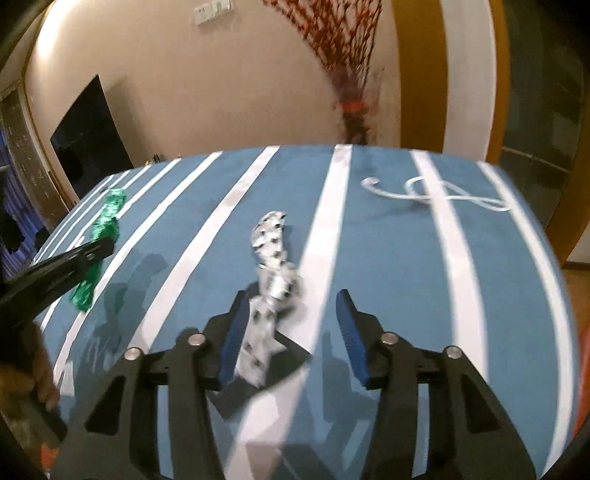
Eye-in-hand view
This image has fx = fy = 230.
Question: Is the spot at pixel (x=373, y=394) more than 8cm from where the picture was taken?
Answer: Yes.

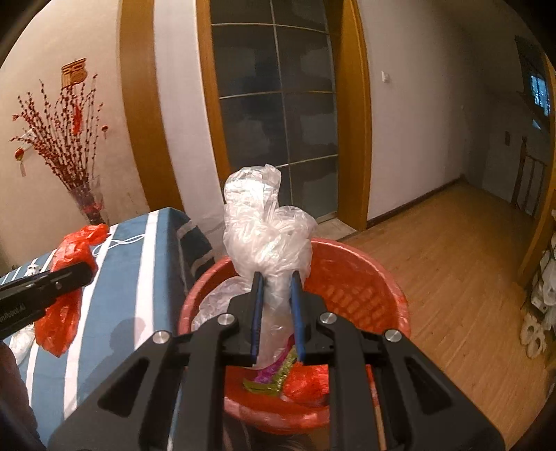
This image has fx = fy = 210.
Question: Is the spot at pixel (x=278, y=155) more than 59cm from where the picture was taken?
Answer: Yes.

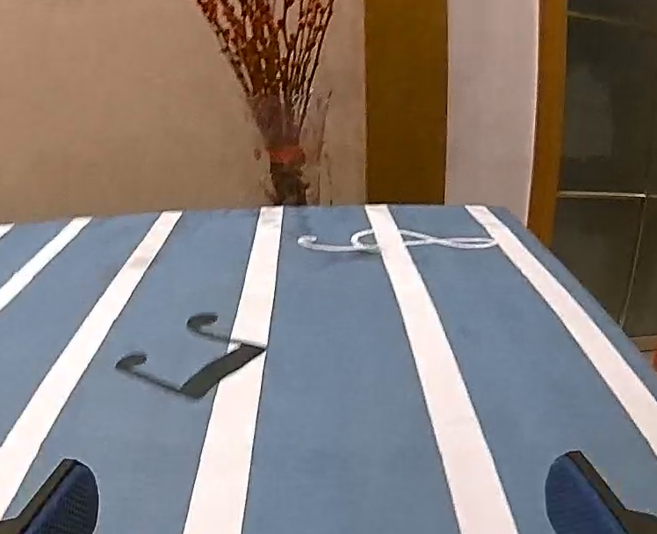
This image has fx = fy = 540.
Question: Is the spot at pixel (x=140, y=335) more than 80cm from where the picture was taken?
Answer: No.

